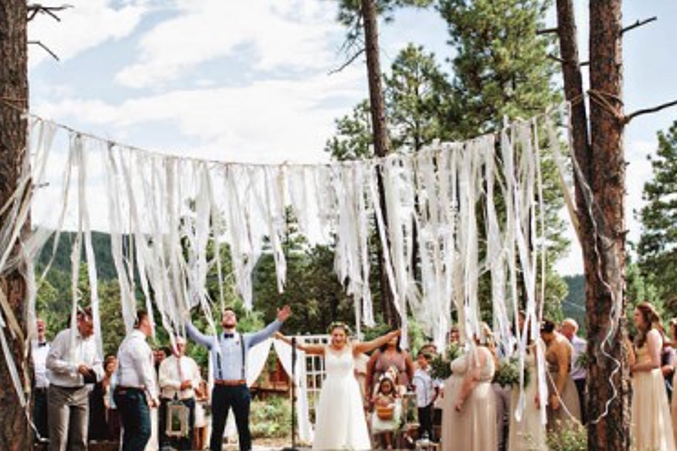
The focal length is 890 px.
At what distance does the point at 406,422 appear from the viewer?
36.4 feet

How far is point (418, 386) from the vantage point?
36.3ft

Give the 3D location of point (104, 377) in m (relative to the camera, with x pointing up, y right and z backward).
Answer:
(-1.79, -2.77, -10.46)

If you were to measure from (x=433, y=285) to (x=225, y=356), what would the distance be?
234 cm

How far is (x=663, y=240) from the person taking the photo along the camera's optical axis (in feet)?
134

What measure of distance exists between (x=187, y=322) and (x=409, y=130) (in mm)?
24935

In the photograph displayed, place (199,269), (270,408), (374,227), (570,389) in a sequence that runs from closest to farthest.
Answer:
(199,269), (570,389), (270,408), (374,227)

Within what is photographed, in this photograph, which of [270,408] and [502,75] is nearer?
[270,408]

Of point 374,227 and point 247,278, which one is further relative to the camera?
point 374,227

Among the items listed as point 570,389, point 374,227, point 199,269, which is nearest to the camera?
point 199,269

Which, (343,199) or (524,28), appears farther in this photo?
(524,28)

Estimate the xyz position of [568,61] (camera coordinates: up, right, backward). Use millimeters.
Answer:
(1479, 2062, -8045)

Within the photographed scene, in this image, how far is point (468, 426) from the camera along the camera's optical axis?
839 cm

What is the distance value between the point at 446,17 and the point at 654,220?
57.7 ft

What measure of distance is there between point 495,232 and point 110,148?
3210 mm

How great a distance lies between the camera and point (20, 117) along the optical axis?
24.2 ft

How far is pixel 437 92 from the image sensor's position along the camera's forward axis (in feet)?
96.9

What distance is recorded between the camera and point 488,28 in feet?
92.5

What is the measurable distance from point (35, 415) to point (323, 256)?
28.3 meters

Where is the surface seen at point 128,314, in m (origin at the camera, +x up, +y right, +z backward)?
(-0.70, -1.63, -6.86)

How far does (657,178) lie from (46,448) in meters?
37.1

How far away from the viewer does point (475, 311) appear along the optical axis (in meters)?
7.48

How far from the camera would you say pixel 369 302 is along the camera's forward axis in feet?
25.5
